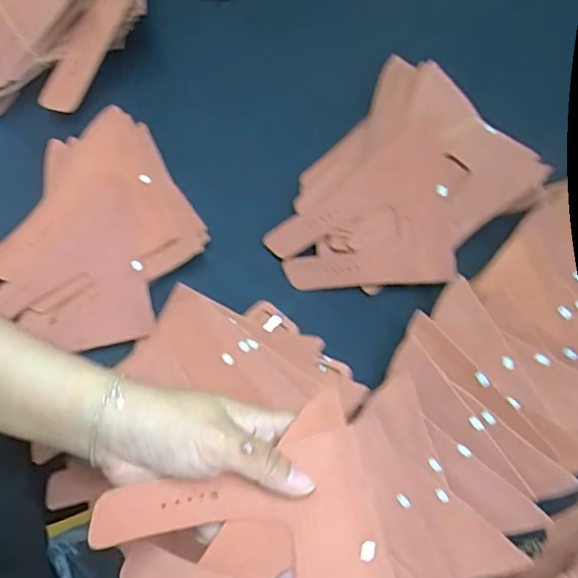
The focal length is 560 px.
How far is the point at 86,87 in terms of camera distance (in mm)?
569

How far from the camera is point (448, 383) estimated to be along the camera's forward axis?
448mm

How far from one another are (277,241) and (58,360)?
0.854ft

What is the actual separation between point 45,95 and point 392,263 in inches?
14.93

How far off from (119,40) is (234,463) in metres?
0.443

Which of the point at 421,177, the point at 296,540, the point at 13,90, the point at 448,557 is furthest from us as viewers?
the point at 13,90

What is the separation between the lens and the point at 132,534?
0.309m

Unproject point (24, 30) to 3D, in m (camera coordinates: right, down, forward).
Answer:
(-0.247, -0.241, 0.524)

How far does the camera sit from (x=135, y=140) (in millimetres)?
552

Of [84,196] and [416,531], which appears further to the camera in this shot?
[84,196]

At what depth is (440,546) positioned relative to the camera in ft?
1.404

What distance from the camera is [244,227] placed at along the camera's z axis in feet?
1.774

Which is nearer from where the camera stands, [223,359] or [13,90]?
[223,359]

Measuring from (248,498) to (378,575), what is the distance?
79 millimetres

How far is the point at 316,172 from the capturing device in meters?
0.536

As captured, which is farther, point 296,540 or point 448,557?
point 448,557

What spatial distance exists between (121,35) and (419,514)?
1.661 ft

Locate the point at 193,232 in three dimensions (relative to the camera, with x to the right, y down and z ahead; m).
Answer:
(-0.089, -0.052, 0.522)

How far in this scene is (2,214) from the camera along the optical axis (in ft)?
1.812

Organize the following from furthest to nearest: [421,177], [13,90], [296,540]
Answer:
[13,90] → [421,177] → [296,540]

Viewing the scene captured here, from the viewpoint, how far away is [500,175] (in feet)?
1.644

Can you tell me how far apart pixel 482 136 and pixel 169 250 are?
302 mm

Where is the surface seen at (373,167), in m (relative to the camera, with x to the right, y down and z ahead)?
(0.075, -0.108, 0.500)
